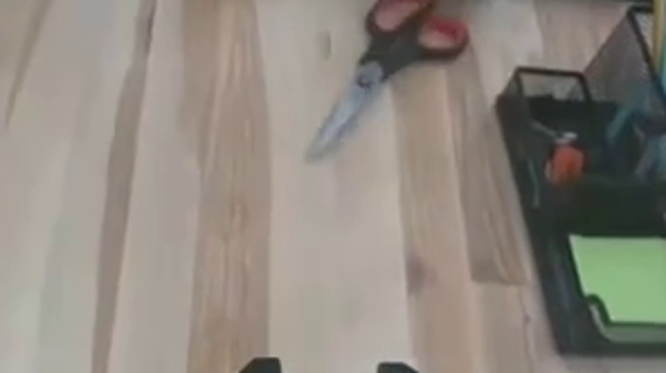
Seen from the camera, the scissors seen at (376, 59) lies at a depth of 566 millimeters.
Seen from the camera, the point at (608, 97) lies at a depth of 520 millimeters.
Seen from the camera, the point at (46, 1) lies at a depth of 525 millimeters.
Seen from the camera, the point at (329, 174) lies at a depth of 497 millimeters.
Seen from the camera, the point at (291, 88) lies at a depth of 532 millimeters.
Seen from the camera, the point at (46, 317) lies at a depth of 395 millimeters.
The point at (19, 12) sits 514 millimeters from the camera.
